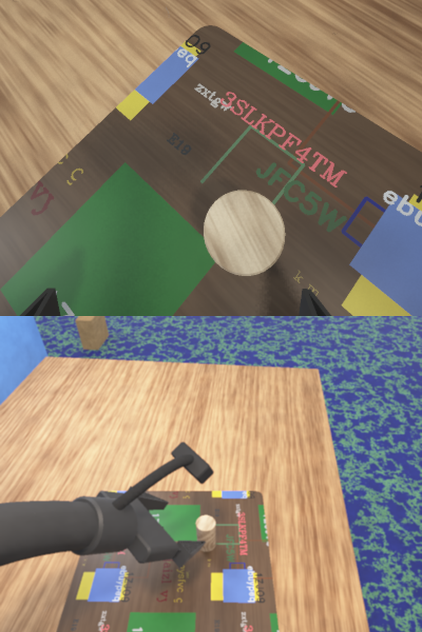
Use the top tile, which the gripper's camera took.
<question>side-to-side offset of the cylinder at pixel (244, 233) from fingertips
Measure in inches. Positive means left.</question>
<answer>-1.0</answer>
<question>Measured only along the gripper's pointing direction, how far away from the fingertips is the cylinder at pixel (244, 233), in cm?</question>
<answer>1.0</answer>
